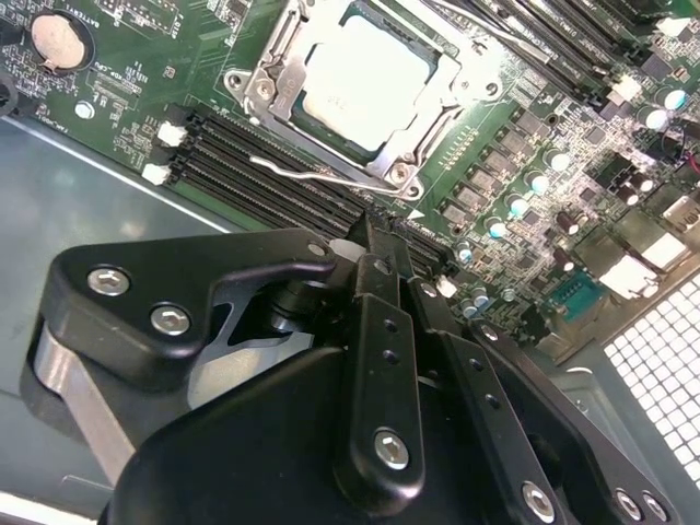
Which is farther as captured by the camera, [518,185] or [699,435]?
[518,185]

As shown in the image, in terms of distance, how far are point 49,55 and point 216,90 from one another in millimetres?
66

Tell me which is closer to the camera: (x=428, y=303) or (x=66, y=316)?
(x=66, y=316)

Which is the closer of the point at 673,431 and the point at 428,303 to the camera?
the point at 428,303

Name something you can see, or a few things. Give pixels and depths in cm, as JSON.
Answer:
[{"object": "cpu cover", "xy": [422, 138], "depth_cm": 19.0}, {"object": "locking lever", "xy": [298, 175], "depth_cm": 20.3}]

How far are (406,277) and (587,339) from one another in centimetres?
14.5

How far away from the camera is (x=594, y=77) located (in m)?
0.17

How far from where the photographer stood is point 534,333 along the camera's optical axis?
0.23m

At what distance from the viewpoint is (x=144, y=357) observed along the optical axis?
2.56 inches

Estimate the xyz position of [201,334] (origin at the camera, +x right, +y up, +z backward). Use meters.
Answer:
(-0.024, -0.012, -0.071)

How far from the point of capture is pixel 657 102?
7.18 inches

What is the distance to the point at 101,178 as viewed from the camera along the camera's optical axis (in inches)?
7.71

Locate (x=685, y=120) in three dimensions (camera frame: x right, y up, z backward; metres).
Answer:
(0.149, 0.062, -0.189)

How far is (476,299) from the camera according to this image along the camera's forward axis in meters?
0.23

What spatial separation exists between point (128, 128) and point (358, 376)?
0.18m

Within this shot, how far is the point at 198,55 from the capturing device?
17.8 cm

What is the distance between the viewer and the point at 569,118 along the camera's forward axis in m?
0.19

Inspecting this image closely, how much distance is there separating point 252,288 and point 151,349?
0.103 feet
